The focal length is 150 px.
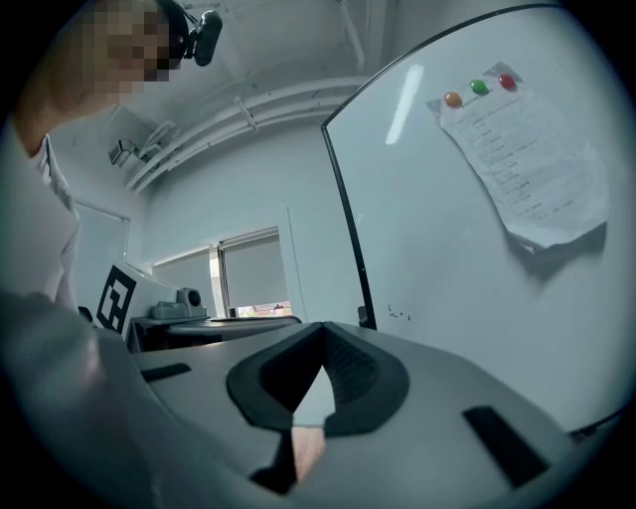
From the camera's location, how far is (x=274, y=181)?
50.49 inches

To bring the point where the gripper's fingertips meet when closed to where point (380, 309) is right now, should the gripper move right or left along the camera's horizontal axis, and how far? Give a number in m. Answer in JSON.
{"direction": "right", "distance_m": 0.130}

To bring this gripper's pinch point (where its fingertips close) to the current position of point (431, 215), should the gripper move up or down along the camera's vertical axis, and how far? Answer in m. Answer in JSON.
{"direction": "up", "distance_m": 0.113}

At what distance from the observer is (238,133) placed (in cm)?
119.7

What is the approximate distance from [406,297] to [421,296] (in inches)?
1.10

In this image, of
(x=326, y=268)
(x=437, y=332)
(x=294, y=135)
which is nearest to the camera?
(x=437, y=332)

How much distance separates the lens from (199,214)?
1359 millimetres

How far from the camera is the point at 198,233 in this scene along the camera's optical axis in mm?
1326

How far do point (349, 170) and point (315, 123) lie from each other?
5.238ft

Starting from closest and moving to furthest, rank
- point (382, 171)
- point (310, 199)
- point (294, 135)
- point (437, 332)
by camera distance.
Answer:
point (437, 332)
point (382, 171)
point (310, 199)
point (294, 135)

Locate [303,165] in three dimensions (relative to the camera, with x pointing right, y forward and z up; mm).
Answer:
(-163, 1279, 799)

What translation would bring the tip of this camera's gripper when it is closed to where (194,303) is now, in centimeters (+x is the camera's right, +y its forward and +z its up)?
(-13.2, 2.4, -0.5)

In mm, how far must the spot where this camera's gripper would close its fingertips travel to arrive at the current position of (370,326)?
258

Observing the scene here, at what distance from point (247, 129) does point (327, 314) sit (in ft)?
6.178

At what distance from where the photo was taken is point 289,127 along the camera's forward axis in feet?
4.509

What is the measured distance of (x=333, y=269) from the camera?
3.579 ft

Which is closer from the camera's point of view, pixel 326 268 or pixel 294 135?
pixel 326 268

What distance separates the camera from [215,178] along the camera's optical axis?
4.550 ft

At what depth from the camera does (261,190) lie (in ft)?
4.212

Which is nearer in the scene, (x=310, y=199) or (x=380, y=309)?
(x=380, y=309)

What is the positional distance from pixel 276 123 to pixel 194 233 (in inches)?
57.60

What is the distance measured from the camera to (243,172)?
1343 mm

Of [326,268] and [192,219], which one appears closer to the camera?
[326,268]

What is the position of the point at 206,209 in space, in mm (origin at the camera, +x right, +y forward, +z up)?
(-1234, 1350, 453)

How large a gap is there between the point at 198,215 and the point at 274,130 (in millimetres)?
1257

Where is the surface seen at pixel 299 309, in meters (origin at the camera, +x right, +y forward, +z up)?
(-0.160, 1.066, -0.434)

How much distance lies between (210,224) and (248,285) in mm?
754
